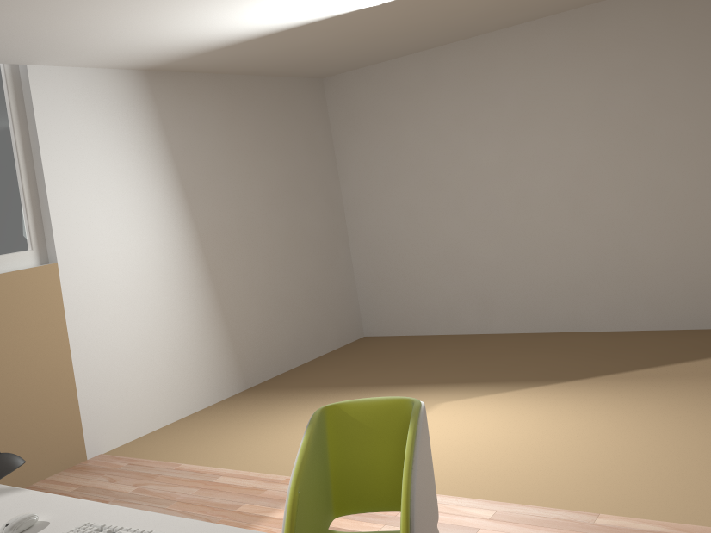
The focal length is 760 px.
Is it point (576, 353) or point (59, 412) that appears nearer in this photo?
point (59, 412)

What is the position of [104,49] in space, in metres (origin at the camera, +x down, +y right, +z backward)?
(-1.40, -1.63, -4.75)

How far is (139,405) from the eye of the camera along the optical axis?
17.9 feet

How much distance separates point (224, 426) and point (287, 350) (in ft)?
4.90

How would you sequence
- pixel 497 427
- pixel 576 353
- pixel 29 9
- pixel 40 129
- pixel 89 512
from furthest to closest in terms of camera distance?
1. pixel 576 353
2. pixel 40 129
3. pixel 497 427
4. pixel 29 9
5. pixel 89 512

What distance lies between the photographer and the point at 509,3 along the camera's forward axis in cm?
537

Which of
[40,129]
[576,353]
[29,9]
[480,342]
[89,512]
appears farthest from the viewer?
[480,342]

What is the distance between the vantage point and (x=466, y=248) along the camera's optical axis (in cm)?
694

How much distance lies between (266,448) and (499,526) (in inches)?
73.3

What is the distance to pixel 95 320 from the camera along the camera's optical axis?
204 inches

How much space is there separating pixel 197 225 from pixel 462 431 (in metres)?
2.69

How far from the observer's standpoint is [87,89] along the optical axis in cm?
519

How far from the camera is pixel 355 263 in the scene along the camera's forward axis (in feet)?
25.1

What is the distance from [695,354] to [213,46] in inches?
155

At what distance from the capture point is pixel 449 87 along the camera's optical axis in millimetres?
6737

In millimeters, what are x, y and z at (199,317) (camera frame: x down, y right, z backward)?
(391, -1219, -5950)

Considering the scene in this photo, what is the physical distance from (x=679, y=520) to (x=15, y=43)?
162 inches

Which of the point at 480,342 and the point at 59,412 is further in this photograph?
the point at 480,342

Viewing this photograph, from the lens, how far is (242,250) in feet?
20.9

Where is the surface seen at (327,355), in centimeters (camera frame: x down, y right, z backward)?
(81, -26, -715)

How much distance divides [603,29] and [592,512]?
4.02 m

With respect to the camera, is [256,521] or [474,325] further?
[474,325]

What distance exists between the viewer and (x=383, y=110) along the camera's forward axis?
7165 mm
